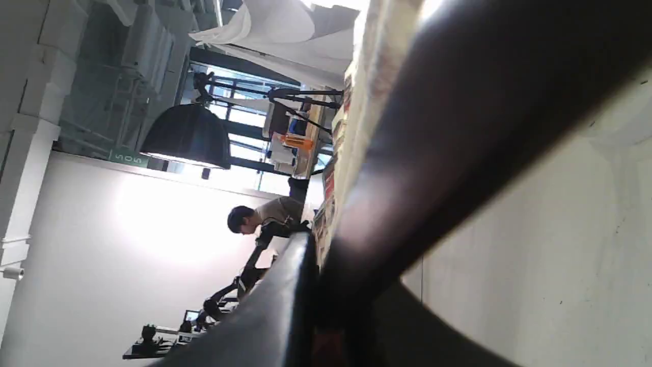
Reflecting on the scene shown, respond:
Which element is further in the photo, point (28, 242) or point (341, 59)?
point (28, 242)

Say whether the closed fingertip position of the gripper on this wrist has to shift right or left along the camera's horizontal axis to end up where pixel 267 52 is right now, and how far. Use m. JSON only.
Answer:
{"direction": "left", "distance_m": 0.396}

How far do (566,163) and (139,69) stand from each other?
5.263 meters

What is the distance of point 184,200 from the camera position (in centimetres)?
417.8

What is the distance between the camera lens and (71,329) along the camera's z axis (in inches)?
149.58

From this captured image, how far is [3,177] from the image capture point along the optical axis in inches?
140.52

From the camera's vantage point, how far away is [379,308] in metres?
0.080

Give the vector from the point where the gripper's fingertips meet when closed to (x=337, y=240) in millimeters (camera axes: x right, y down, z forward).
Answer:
(1, -15, -43)

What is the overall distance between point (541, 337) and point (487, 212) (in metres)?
0.206

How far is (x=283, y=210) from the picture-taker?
130.52 inches

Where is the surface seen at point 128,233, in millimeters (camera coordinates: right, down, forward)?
(-1766, 662, 4041)

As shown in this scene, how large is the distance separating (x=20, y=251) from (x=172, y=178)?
1.291 meters

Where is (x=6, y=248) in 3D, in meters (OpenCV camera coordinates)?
(-2.494, 0.703, 3.576)

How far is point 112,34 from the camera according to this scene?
4758 mm

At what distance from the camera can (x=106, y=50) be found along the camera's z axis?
15.436 ft

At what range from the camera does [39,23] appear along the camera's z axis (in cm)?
382.1

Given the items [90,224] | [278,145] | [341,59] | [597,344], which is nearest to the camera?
[597,344]

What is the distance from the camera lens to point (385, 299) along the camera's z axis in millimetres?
83

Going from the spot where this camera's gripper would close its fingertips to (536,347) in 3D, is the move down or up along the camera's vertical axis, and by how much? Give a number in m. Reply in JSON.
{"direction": "down", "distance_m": 0.178}

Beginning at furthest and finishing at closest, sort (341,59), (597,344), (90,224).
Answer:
(90,224) > (341,59) > (597,344)

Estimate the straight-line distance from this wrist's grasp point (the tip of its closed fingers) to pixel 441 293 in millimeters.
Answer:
701

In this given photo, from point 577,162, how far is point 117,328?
163.28 inches

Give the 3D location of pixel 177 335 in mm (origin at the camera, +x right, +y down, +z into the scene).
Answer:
(-669, 770, 2016)

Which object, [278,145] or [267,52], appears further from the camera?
[278,145]

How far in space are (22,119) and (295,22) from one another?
8.363 feet

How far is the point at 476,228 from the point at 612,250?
0.269 meters

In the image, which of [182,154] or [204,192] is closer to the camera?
[182,154]
